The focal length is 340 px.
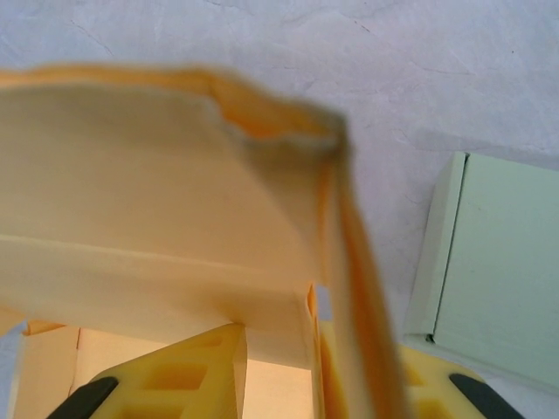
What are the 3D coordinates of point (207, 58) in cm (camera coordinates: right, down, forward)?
(-5.7, -12.7, 28.6)

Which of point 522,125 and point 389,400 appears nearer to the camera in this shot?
point 389,400

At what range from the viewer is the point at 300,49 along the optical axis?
27.7 centimetres

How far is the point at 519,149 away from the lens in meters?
0.225

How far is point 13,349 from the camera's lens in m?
0.221

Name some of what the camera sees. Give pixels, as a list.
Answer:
- box (157, 201)

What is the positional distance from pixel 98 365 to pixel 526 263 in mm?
237

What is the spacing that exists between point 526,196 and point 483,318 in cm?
6.6

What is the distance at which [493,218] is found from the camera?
0.556 feet

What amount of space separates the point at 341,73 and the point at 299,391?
0.221 meters

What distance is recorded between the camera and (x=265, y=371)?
0.609 feet

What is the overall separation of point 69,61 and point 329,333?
341mm

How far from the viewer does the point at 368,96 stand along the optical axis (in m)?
0.254

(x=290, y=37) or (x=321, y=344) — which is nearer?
(x=321, y=344)

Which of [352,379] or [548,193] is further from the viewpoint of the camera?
[548,193]

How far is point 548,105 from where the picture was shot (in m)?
0.233

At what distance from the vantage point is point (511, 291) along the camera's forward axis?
0.157 meters

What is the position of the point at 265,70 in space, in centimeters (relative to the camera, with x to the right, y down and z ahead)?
(-0.8, -11.3, 27.4)
